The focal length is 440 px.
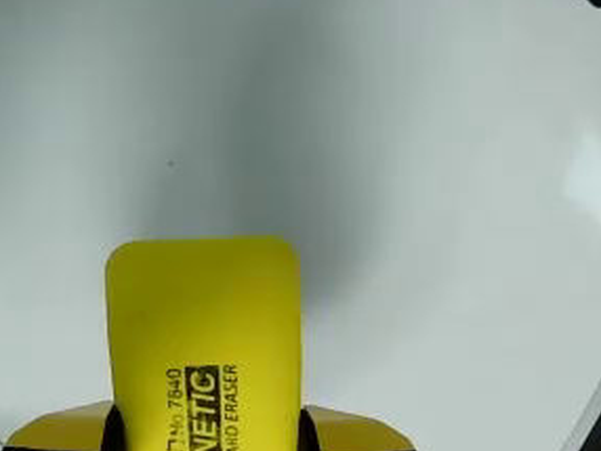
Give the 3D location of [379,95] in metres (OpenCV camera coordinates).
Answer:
(0.038, -0.060, 0.198)

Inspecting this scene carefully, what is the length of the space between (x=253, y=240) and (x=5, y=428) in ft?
0.546

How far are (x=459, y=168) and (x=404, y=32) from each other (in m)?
0.072

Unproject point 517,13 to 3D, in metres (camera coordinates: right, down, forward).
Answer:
(0.134, -0.120, 0.218)

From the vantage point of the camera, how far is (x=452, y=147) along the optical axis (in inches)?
7.96

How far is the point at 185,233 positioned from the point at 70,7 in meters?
0.130

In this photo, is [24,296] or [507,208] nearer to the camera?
[24,296]

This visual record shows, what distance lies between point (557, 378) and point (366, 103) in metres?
0.179

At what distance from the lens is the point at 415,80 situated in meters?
0.202

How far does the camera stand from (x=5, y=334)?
16.4 centimetres

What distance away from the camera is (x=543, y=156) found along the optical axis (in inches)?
8.32

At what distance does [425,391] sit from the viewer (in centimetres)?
19.2

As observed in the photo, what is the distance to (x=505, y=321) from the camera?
20.1cm

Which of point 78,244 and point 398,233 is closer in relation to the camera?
point 78,244

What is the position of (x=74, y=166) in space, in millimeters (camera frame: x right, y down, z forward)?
(-98, -26, 175)

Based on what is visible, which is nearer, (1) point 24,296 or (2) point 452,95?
(1) point 24,296

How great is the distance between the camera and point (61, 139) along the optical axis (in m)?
0.175

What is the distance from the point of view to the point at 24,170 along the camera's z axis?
171 millimetres

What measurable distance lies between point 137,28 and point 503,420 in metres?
0.267

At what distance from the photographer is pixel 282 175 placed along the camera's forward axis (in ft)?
0.619

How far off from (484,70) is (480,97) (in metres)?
0.017
